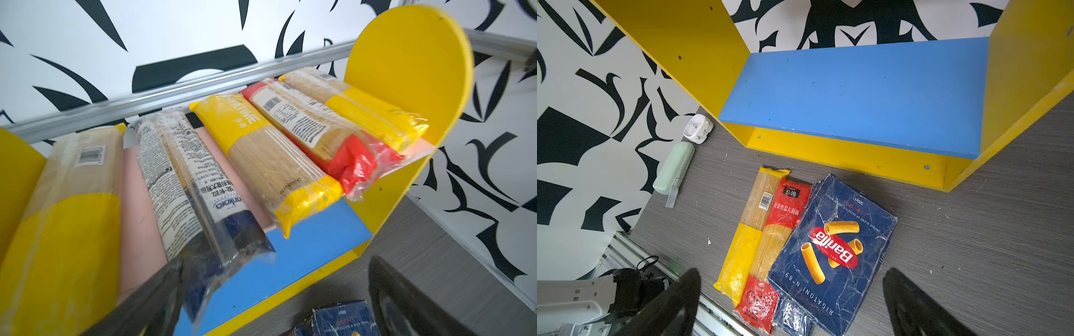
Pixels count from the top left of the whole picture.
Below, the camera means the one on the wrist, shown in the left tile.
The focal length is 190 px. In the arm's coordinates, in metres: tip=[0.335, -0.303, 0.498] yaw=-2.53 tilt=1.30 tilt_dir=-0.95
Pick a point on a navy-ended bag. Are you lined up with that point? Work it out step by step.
Navy-ended bag: at (203, 185)
Going straight down, the gripper lands at: (276, 295)
Error right in the image ~ -0.073 m
Error up in the image ~ 0.090 m
Image right, in the arm's axes = (cos(yaw), sin(yaw)) = (cos(-2.53), sin(-2.53)) = (-0.819, -0.574)
Image up, in the arm's axes = (-sin(yaw), cos(yaw)) = (0.574, -0.819)
Move = error right * image right + error up * image up = -0.073 * (-0.819, -0.574) + 0.090 * (0.574, -0.819) = (0.111, -0.032) m
New position = tip + move = (0.335, -0.303) + (0.111, -0.032) = (0.446, -0.335) m
Distance to move = sqrt(0.111**2 + (-0.032)**2) = 0.116 m
Lined up (within 0.02 m)? 0.116 >= 0.02, so no
